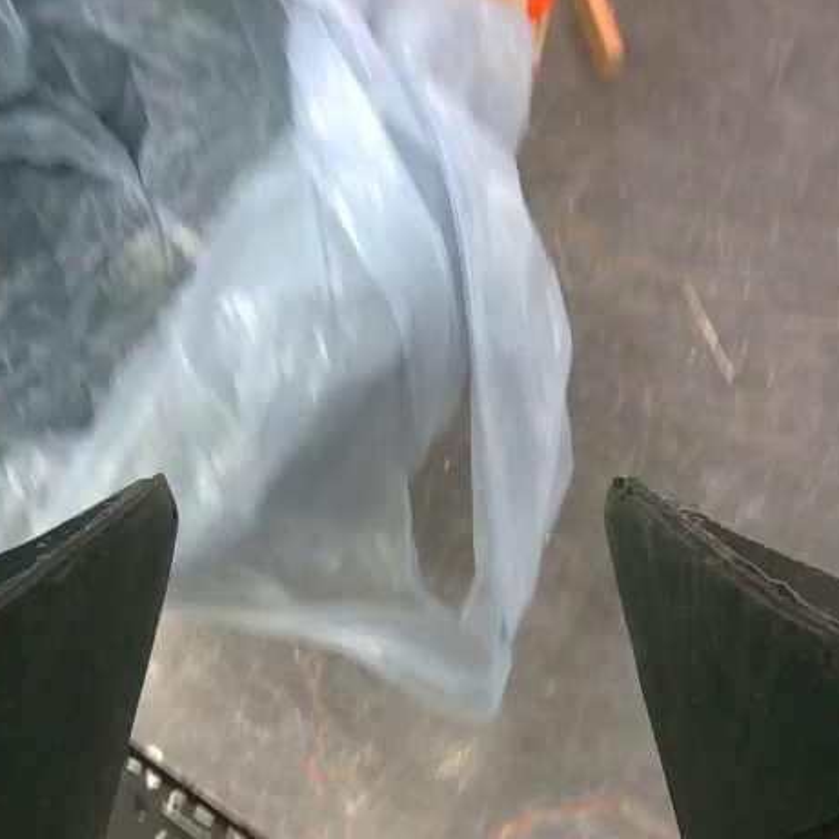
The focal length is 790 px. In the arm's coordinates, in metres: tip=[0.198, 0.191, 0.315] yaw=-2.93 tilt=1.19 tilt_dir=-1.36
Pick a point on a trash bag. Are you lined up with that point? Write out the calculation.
Trash bag: pixel (80, 230)
Spot straight below the gripper: (395, 598)
Error right in the image ≈ -0.123 m
Error up in the image ≈ 0.129 m
Image right, in the arm's axes = (cos(yaw), sin(yaw)) = (cos(-2.93), sin(-2.93)) = (-0.978, -0.210)
Image up, in the arm's axes = (-sin(yaw), cos(yaw)) = (0.210, -0.978)
Move = error right × image right + error up × image up = -0.123 × (-0.978, -0.210) + 0.129 × (0.210, -0.978) = (0.147, -0.100) m
Target = tip + move = (0.198, 0.191) + (0.147, -0.100) = (0.345, 0.091) m
Distance to move = √(0.147² + (-0.100)²) = 0.178 m
Lined up (within 0.02 m)? 0.178 ≥ 0.02, so no
